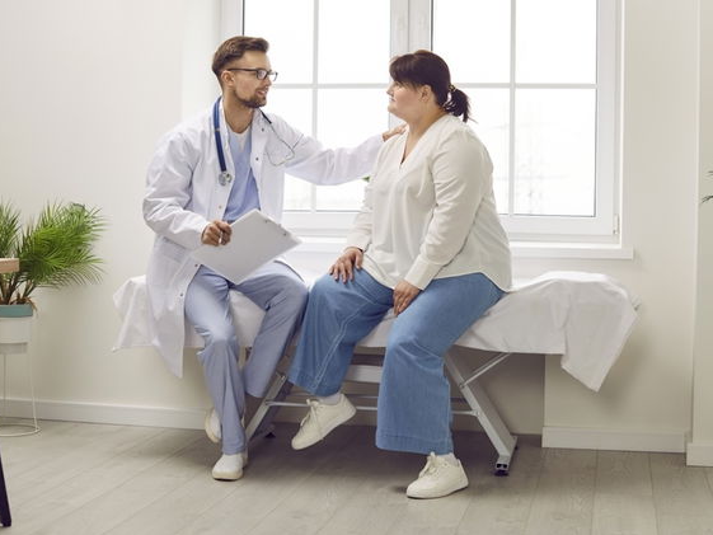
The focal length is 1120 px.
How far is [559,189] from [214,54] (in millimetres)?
1348

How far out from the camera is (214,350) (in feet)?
11.2

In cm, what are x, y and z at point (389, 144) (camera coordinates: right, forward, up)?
(11, 360, 40)

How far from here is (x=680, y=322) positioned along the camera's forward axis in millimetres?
3717

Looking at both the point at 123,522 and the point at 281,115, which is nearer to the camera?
the point at 123,522

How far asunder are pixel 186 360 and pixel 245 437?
70 cm

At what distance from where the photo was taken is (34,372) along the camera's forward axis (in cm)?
423

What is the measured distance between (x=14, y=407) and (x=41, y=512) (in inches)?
55.8

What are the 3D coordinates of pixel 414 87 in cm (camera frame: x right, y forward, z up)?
(18, 344, 56)

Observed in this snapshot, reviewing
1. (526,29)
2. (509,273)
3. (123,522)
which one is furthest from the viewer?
(526,29)

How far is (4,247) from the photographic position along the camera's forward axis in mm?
3956

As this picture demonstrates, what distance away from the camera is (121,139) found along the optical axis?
4.08m

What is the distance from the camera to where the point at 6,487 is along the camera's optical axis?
10.4 ft

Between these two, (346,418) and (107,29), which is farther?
(107,29)

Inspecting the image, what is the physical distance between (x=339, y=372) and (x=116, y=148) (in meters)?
1.31

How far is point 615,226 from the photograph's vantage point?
13.0 ft

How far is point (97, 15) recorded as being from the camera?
13.5 ft

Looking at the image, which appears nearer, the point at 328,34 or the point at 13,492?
the point at 13,492

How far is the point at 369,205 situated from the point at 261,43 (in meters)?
0.64

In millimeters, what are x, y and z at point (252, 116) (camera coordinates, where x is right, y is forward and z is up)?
(-349, 3724, 506)

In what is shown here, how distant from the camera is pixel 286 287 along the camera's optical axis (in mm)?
3510

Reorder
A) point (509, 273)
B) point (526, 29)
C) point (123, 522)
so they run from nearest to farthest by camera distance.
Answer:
1. point (123, 522)
2. point (509, 273)
3. point (526, 29)

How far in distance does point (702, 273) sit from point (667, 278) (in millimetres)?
255
